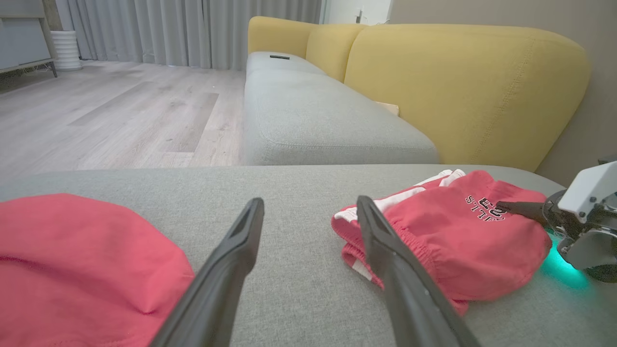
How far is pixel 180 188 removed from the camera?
1.006ft

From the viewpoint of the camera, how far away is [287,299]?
189mm

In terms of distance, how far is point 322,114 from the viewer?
27.65 inches

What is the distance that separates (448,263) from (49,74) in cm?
329.3

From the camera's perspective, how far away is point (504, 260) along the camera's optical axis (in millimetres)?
214

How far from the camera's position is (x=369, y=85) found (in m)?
1.221

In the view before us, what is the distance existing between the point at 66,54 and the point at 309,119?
9.806 feet

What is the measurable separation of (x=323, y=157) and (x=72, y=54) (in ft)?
10.206

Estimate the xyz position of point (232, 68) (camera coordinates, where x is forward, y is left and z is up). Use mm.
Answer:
(3250, 1058, 1607)

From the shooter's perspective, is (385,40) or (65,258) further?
(385,40)

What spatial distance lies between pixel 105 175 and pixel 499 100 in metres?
0.850

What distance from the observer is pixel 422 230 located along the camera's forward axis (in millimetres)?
198

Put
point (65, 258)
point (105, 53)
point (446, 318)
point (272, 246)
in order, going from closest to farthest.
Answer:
point (446, 318) < point (65, 258) < point (272, 246) < point (105, 53)

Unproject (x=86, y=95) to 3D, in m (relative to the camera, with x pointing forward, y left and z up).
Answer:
(1.661, 1.642, 0.653)

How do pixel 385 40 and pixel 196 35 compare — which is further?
pixel 196 35

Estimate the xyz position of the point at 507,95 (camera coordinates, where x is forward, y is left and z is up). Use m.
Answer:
(0.576, -0.504, 0.225)

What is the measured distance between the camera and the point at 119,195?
11.06 inches

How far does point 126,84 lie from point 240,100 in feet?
3.418

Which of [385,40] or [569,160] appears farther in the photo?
[385,40]

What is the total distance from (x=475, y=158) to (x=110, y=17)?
3.933 m

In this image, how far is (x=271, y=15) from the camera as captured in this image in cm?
301.1

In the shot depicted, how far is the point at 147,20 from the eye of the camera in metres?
2.746

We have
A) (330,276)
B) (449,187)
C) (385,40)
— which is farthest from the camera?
(385,40)
